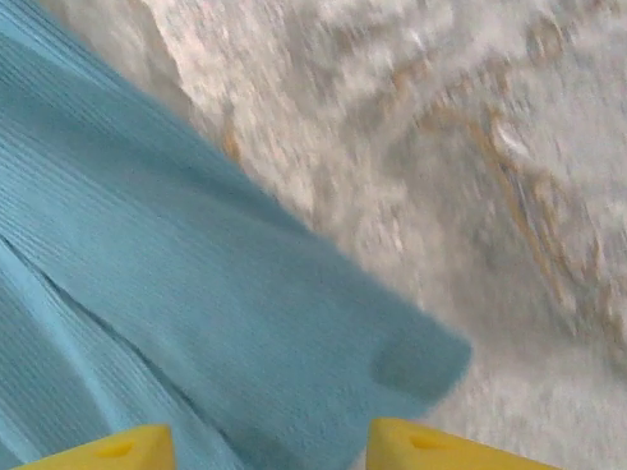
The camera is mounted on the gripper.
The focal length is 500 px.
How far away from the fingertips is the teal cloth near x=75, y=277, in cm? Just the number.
6.8
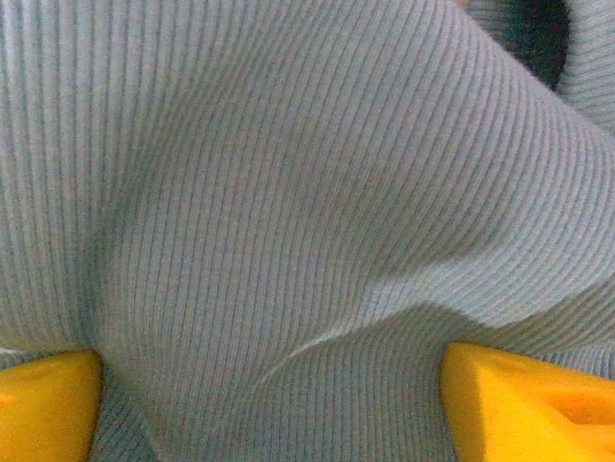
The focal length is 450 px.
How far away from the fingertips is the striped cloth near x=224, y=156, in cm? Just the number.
4.8
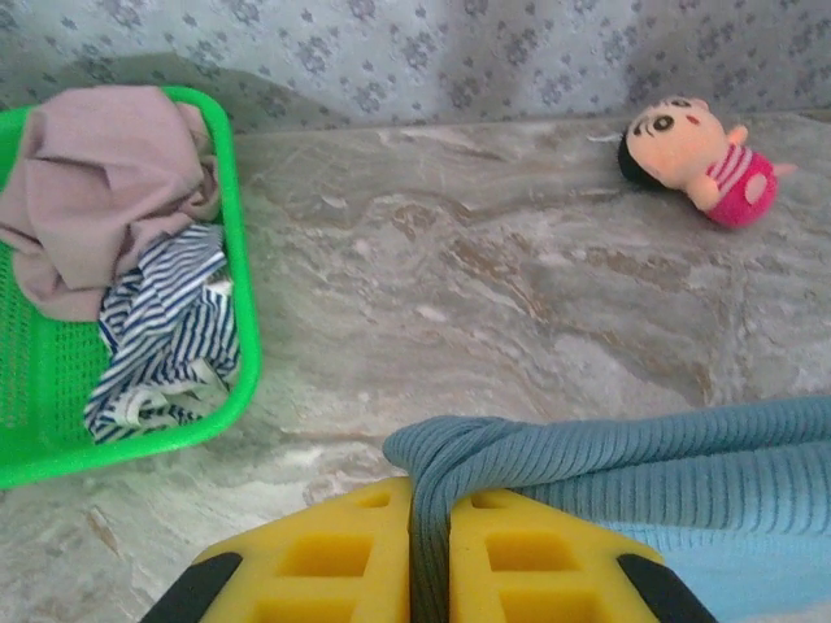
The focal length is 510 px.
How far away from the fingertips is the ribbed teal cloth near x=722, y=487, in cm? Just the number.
5.2
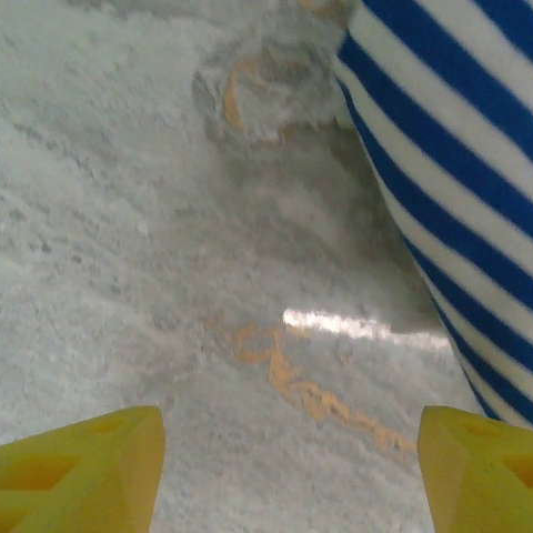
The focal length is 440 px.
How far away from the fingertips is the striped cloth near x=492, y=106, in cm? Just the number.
7.5
